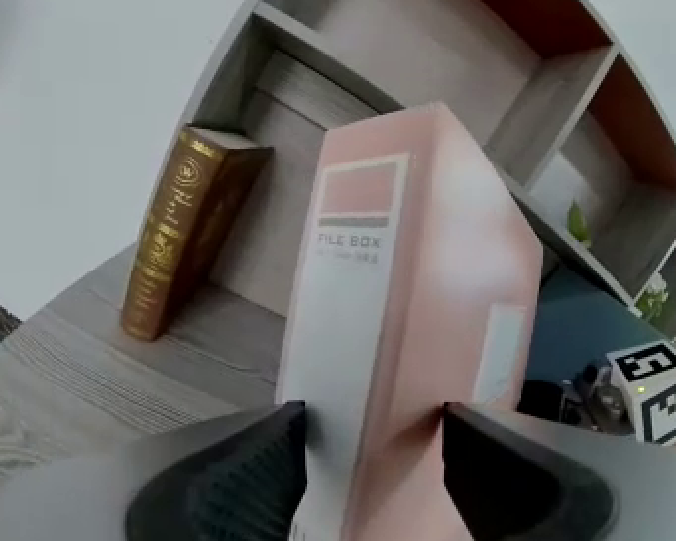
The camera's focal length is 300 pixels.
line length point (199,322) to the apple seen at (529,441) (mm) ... Apple not visible.
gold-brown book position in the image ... (181,230)
